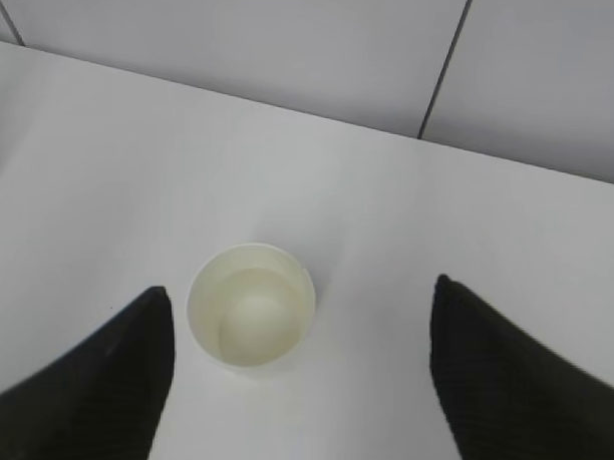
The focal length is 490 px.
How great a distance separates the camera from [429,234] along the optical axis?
0.402 meters

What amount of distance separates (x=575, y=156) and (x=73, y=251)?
0.432 meters

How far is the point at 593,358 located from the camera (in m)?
0.358

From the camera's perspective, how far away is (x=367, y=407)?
0.342 meters

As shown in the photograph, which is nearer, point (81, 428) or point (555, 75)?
point (81, 428)

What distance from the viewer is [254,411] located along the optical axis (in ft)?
1.114

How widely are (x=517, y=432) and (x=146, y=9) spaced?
43.5 centimetres

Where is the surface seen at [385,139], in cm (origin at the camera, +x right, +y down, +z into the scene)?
(7.2, -8.2, 44.4)

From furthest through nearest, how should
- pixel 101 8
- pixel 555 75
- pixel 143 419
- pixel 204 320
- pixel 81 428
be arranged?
pixel 101 8 → pixel 555 75 → pixel 204 320 → pixel 143 419 → pixel 81 428

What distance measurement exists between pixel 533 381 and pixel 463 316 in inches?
1.10

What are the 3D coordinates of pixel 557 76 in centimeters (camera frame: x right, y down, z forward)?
(18.7, -11.5, 36.7)

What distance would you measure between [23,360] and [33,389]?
1.069ft

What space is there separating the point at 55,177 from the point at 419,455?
0.358 m

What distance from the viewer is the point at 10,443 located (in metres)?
0.063

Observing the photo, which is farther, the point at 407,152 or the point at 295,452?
the point at 407,152

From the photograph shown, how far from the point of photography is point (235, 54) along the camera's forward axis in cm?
43.2

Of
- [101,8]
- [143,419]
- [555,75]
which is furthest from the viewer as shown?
[101,8]

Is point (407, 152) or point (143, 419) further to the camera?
point (407, 152)

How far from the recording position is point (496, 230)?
40.5 cm

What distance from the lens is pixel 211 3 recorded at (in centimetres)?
39.0

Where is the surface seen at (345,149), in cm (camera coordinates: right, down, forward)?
(3.5, -7.2, 43.9)

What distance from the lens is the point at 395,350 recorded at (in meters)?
0.359

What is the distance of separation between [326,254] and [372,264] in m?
0.037
